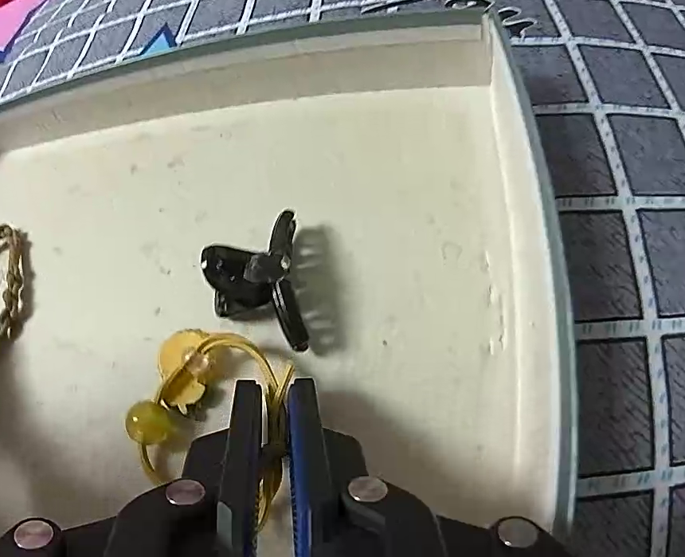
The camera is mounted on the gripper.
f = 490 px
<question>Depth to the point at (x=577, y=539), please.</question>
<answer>Around 10.5cm.</answer>
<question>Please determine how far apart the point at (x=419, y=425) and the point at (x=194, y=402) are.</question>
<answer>Around 6.4cm.</answer>
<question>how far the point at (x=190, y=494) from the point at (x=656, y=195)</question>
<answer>Around 16.5cm.</answer>
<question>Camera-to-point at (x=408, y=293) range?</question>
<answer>Around 14.4cm.</answer>
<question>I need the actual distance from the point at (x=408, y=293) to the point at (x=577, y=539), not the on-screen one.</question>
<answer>Around 8.6cm.</answer>
